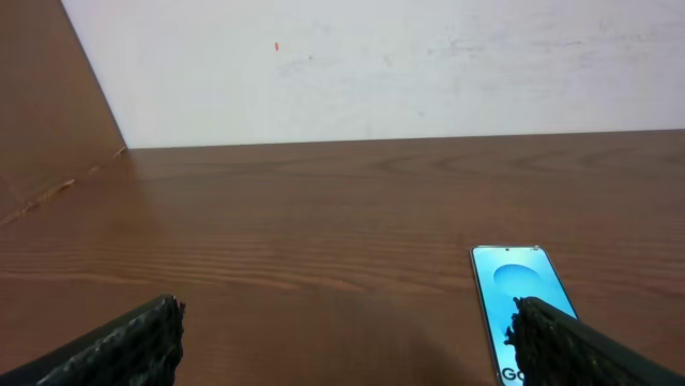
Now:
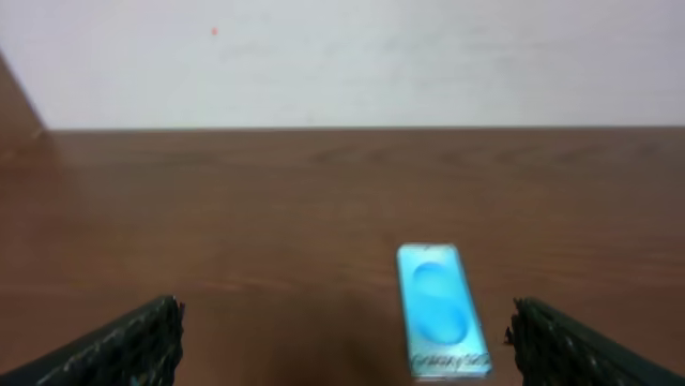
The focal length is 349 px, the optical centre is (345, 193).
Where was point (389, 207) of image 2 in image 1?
[457, 209]
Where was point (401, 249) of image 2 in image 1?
[477, 250]
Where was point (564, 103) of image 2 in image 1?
[660, 102]
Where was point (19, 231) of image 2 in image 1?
[93, 228]
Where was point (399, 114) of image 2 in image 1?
[463, 122]
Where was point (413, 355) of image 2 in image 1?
[500, 366]
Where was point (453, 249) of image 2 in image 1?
[539, 250]
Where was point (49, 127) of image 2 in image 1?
[131, 145]
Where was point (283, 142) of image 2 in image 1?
[341, 152]
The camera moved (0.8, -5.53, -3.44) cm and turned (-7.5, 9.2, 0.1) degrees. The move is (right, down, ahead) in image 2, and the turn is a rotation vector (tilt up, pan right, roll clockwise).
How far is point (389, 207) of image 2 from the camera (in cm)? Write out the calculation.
Same point in image 1: (457, 209)
Lens distortion: small
Without the rotation = (457, 209) rotated by (7.5, -9.2, -0.1) degrees = (398, 163)
Disparity in y = 163 − 207 = -44 px
Pixels from centre = 163 − 193 = -30 px
Depth = (focal length × move down − pixels from centre × move ahead) / disparity = (349 × (-5.53) − (-30) × (-3.44)) / (-44) = (-1929.97 − 103.2) / (-44) = -2033.17 / (-44) = 46.2 cm
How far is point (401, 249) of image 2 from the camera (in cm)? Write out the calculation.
Same point in image 1: (477, 250)
Lens distortion: small
Without the rotation = (477, 250) rotated by (7.5, -9.2, -0.1) degrees = (415, 202)
Disparity in y = 202 − 249 = -47 px
Pixels from centre = 202 − 193 = 9 px
Depth = (focal length × move down − pixels from centre × move ahead) / disparity = (349 × (-5.53) − 9 × (-3.44)) / (-47) = (-1929.97 − (-30.96)) / (-47) = -1899.01 / (-47) = 40.4 cm
